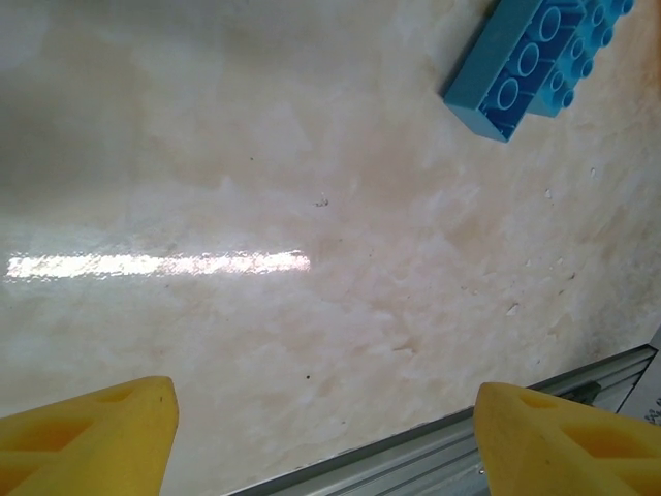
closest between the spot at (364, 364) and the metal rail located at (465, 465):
the spot at (364, 364)
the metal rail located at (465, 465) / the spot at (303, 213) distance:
38.3 cm
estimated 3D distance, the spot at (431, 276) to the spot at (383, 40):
13.5 cm
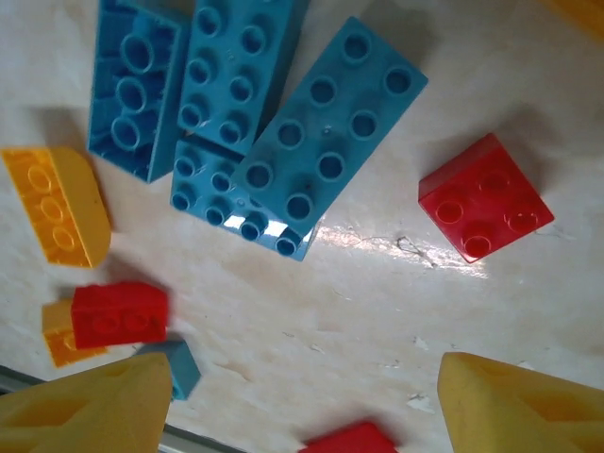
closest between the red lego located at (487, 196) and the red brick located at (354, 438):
the red lego
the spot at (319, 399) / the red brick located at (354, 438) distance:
2.9 cm
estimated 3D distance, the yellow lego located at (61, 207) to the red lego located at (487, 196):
18.8 cm
